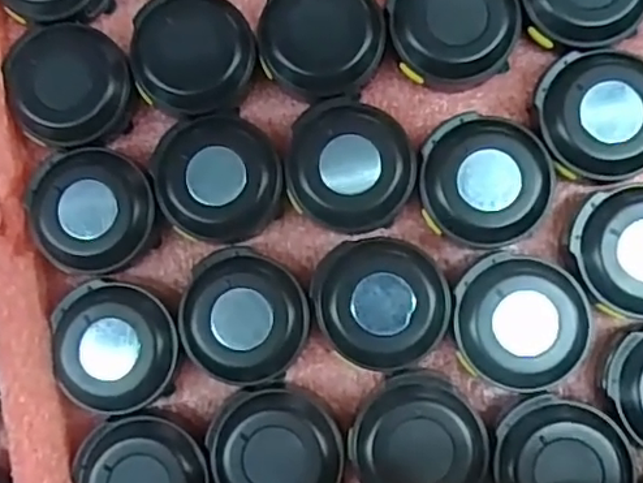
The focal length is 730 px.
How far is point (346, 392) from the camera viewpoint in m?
0.17

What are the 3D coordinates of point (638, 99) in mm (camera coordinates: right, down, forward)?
(70, -31, 162)

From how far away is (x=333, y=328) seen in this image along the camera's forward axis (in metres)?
0.17

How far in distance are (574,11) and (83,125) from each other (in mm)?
115

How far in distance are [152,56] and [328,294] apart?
0.07m

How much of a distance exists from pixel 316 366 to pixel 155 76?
0.256ft

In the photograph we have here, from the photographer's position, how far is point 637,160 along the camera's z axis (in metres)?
0.16

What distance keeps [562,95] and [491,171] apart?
0.02 m

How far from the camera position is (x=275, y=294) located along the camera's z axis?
0.543 ft

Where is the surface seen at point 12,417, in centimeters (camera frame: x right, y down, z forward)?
(-6.9, 3.9, 16.3)

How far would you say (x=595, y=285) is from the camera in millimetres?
164

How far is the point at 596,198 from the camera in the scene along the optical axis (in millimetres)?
164

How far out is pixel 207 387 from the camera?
17.5 centimetres

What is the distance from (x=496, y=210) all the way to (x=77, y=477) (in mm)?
111

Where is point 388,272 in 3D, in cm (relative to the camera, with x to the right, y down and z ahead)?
(1.5, 0.7, 16.4)

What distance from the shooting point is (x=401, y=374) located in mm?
166

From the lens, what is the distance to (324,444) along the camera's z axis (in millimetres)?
164

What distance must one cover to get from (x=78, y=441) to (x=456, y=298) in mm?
91
